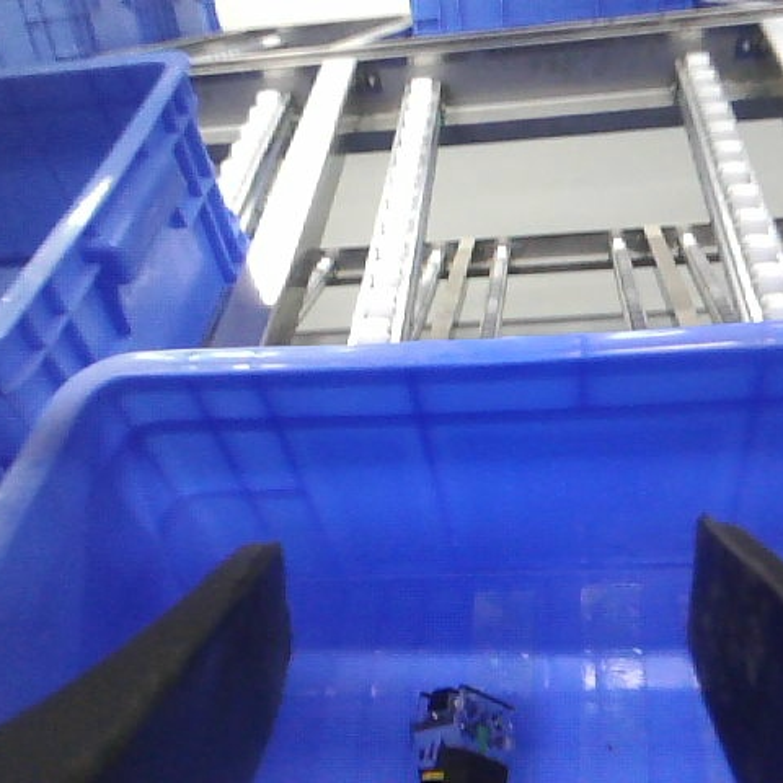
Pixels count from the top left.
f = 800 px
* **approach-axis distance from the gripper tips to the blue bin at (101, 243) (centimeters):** 34.2
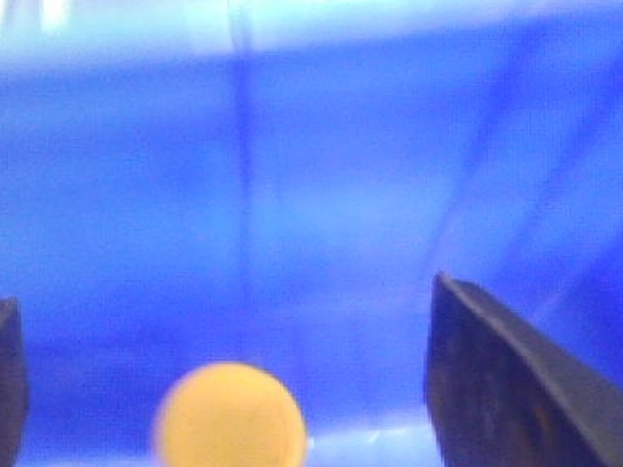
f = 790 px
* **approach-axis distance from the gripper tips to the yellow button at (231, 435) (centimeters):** 8.7
